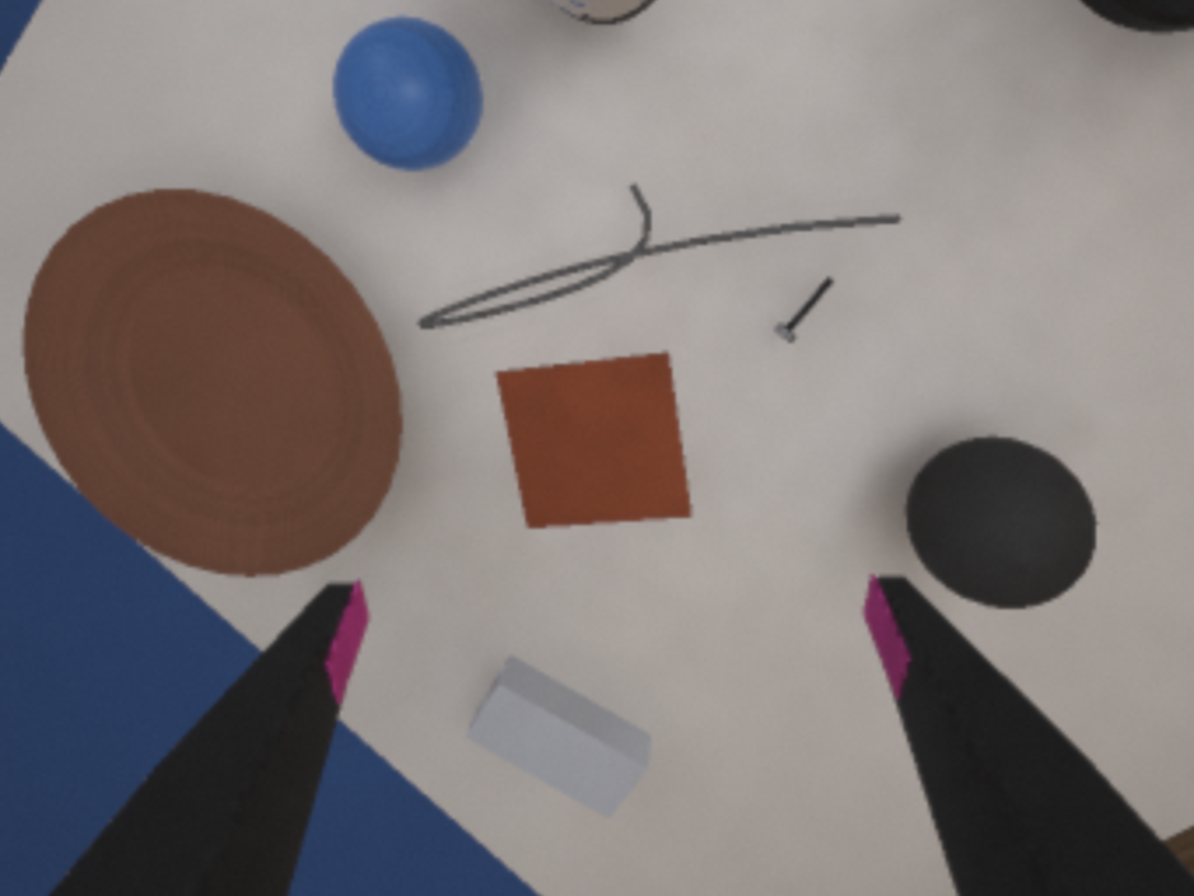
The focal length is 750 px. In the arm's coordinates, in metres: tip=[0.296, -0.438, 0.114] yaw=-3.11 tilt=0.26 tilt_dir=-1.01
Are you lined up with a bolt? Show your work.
Bolt: pixel (803, 313)
Spot straight below the gripper: (667, 346)
Gap right in the picture ≈ 0.058 m
Gap up in the picture ≈ 0.017 m
Picture right, in the arm's axes = (cos(yaw), sin(yaw)) = (cos(-3.11), sin(-3.11)) = (-1.000, -0.032)
Picture up, in the arm's axes = (-sin(yaw), cos(yaw)) = (0.032, -1.000)
Move = gap right · picture right + gap up · picture up = 0.058 · (-1.000, -0.032) + 0.017 · (0.032, -1.000) = (-0.057, -0.019) m
Goal = tip + move = (0.296, -0.438) + (-0.057, -0.019) = (0.239, -0.457) m
Distance to move = √((-0.057)² + (-0.019)²) = 0.060 m
Lined up (within 0.02 m)? 0.060 ≥ 0.02, so no
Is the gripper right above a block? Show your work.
Block: pixel (561, 736)
Spot straight below the gripper: (667, 346)
Gap right in the picture ≈ -0.049 m
Gap up in the picture ≈ -0.198 m
Picture right, in the arm's axes = (cos(yaw), sin(yaw)) = (cos(-3.11), sin(-3.11)) = (-1.000, -0.032)
Picture up, in the arm's axes = (-sin(yaw), cos(yaw)) = (0.032, -1.000)
Move = gap right · picture right + gap up · picture up = -0.049 · (-1.000, -0.032) + (-0.198) · (0.032, -1.000) = (0.043, 0.200) m
Goal = tip + move = (0.296, -0.438) + (0.043, 0.200) = (0.339, -0.238) m
Distance to move = √(0.043² + 0.200²) = 0.205 m
Lined up (within 0.02 m)? 0.205 ≥ 0.02, so no
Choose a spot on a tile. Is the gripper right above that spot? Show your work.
Tile: pixel (597, 442)
Spot straight below the gripper: (667, 346)
Gap right in the picture ≈ -0.031 m
Gap up in the picture ≈ -0.046 m
Picture right, in the arm's axes = (cos(yaw), sin(yaw)) = (cos(-3.11), sin(-3.11)) = (-1.000, -0.032)
Picture up, in the arm's axes = (-sin(yaw), cos(yaw)) = (0.032, -1.000)
Move = gap right · picture right + gap up · picture up = -0.031 · (-1.000, -0.032) + (-0.046) · (0.032, -1.000) = (0.030, 0.047) m
Goal = tip + move = (0.296, -0.438) + (0.030, 0.047) = (0.326, -0.391) m
Distance to move = √(0.030² + 0.047²) = 0.056 m
Lined up (within 0.02 m)? 0.056 ≥ 0.02, so no
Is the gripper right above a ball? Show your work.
Ball: pixel (999, 523)
Spot straight below the gripper: (667, 346)
Gap right in the picture ≈ 0.123 m
Gap up in the picture ≈ -0.046 m
Picture right, in the arm's axes = (cos(yaw), sin(yaw)) = (cos(-3.11), sin(-3.11)) = (-1.000, -0.032)
Picture up, in the arm's axes = (-sin(yaw), cos(yaw)) = (0.032, -1.000)
Move = gap right · picture right + gap up · picture up = 0.123 · (-1.000, -0.032) + (-0.046) · (0.032, -1.000) = (-0.124, 0.042) m
Goal = tip + move = (0.296, -0.438) + (-0.124, 0.042) = (0.172, -0.396) m
Distance to move = √((-0.124)² + 0.042²) = 0.131 m
Lined up (within 0.02 m)? 0.131 ≥ 0.02, so no
